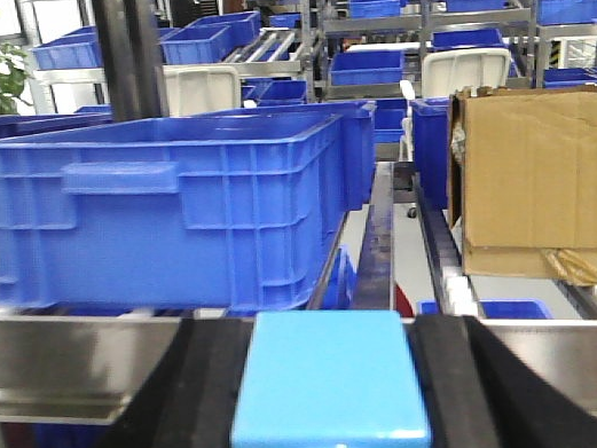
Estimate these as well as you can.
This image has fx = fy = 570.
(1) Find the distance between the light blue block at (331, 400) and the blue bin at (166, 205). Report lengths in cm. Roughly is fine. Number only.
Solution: 46
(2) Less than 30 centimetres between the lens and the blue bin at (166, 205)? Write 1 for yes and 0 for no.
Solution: 0
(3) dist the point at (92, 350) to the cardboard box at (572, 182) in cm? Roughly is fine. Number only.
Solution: 47
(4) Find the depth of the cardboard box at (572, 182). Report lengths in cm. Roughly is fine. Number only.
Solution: 54
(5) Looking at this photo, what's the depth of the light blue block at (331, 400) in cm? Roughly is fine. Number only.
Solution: 9
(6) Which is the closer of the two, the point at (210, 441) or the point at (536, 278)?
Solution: point at (210, 441)
